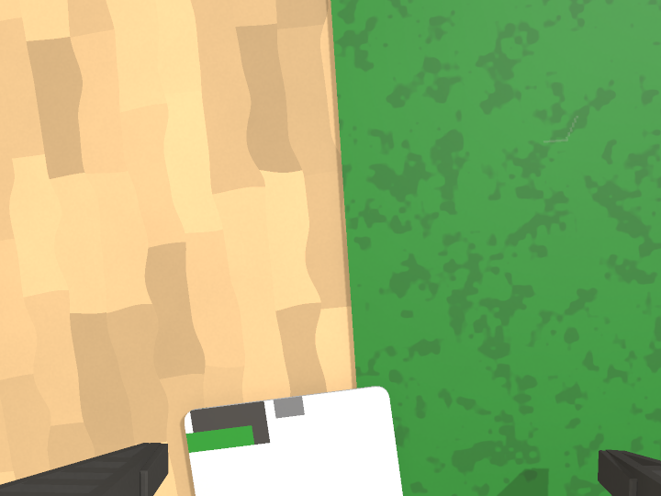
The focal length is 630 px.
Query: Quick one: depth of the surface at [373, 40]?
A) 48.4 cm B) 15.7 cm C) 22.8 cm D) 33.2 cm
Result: B
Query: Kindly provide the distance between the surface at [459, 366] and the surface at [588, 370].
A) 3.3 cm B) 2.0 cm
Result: A
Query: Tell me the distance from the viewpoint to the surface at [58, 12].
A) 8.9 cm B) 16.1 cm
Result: B
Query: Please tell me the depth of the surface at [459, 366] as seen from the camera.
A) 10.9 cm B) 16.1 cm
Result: B
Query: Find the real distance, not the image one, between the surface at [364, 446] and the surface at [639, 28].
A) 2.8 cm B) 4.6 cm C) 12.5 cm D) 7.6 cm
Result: C
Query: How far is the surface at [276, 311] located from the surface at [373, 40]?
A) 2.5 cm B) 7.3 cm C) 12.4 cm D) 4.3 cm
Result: B
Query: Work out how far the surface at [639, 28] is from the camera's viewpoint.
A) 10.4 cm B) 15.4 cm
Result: B
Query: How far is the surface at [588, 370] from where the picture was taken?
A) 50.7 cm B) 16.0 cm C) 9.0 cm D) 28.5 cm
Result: B
